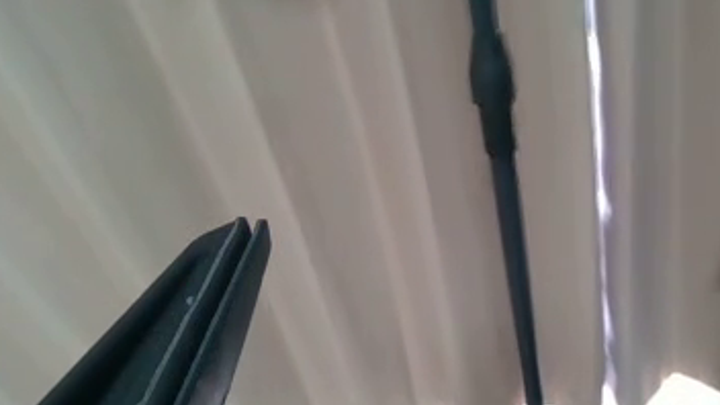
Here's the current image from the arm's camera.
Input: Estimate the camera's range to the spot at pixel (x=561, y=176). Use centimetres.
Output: around 84.0 centimetres
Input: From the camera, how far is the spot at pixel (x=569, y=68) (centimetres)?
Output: around 74.7 centimetres
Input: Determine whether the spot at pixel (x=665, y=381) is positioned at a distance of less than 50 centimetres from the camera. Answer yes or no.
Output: no
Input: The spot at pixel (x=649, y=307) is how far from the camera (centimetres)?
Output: around 95.8 centimetres
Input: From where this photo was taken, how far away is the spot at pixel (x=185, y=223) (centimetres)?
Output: around 93.6 centimetres
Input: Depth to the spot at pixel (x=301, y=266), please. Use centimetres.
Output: around 92.7 centimetres
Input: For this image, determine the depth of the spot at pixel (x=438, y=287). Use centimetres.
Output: around 91.8 centimetres
